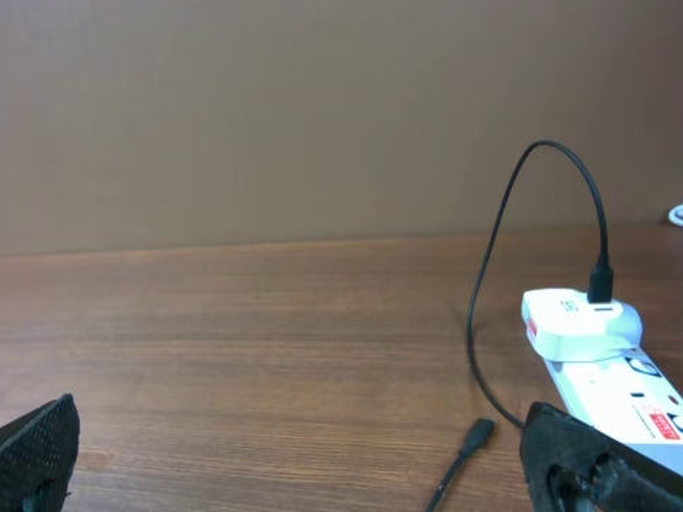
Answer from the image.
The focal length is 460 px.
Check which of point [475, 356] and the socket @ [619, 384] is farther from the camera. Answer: Point [475, 356]
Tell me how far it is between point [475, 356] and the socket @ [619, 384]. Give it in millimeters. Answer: Roughly 105 mm
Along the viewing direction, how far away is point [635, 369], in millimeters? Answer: Roughly 326 mm
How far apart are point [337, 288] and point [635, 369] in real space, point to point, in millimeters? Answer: Roughly 280 mm
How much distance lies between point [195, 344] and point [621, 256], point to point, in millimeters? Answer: Roughly 454 mm
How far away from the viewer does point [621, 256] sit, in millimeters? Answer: Roughly 517 mm
